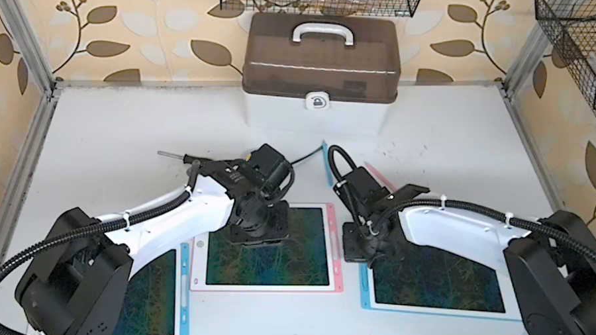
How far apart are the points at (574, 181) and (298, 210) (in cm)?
59.8
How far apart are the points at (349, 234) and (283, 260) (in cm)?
14.8
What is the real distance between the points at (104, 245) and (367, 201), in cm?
41.8
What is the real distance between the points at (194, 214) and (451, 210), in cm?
32.0
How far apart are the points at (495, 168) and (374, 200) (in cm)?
46.7
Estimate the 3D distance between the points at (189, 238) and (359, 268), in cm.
46.3
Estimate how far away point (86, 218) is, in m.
0.502
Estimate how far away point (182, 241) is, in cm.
57.6
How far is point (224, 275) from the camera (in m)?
0.918
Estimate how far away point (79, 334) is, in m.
0.463
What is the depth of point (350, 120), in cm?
107.3
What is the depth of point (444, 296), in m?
0.893
